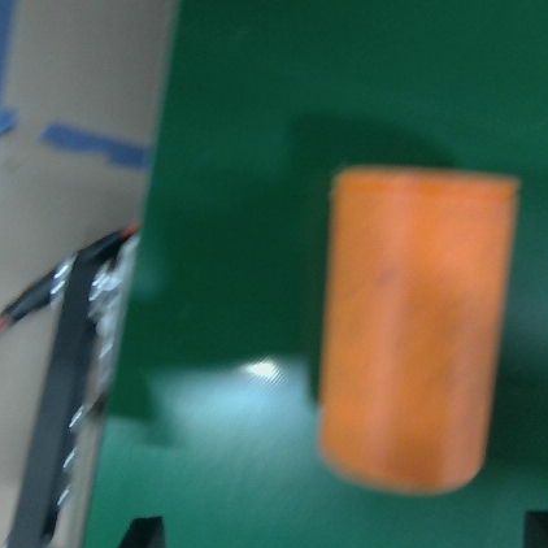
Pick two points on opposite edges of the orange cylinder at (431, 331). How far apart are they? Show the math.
Physical span ≈ 5.0 cm
Edge pixels: (323, 324), (500, 337)
Span in pixels = √((500 - 323)² + (337 - 324)²) = 177 px
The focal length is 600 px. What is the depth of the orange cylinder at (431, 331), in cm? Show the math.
Depth = focal length · physical span / span in pixels = 600 · 5.0 / 177 = 16.9 cm
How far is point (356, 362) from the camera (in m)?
0.16
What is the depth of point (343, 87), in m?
0.17
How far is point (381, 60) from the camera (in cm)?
16.9
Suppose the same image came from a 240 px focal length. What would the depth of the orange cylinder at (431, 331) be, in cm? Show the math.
Depth = focal length · physical span / span in pixels = 240 · 5.0 / 177 = 6.8 cm
